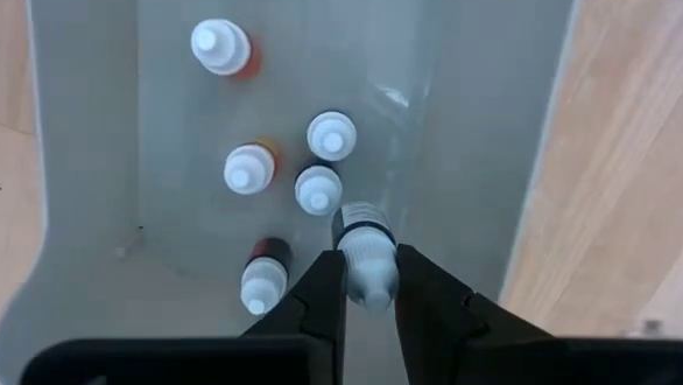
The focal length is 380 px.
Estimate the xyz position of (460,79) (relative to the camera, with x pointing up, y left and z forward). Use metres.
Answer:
(0.050, -0.053, 0.168)

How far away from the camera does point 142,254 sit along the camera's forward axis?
169 mm

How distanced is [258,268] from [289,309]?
86 millimetres

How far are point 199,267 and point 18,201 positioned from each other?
3.35 inches

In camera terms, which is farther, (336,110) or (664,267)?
(664,267)

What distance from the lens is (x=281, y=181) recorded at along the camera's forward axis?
17.1 cm

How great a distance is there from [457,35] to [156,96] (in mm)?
131

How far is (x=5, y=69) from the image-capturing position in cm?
15.0

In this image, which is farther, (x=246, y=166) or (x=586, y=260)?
(x=586, y=260)

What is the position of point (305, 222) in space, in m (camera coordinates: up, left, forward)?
(-0.014, 0.017, 0.177)

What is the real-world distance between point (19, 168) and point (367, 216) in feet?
0.515

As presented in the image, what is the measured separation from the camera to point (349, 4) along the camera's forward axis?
15.6 centimetres

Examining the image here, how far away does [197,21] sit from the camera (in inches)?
6.00

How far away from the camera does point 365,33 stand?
0.159 metres

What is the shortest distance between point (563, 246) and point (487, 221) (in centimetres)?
4.4

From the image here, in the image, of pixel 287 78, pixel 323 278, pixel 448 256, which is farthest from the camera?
pixel 448 256

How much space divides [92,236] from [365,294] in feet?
0.365

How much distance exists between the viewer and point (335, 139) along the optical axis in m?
0.143

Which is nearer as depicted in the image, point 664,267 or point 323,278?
point 323,278

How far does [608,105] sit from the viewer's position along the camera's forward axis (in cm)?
17.7

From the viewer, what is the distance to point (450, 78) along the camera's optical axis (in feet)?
0.549

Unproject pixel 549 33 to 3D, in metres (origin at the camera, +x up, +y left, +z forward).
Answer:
(0.070, -0.091, 0.167)

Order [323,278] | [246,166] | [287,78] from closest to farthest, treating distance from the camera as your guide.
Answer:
[323,278], [246,166], [287,78]
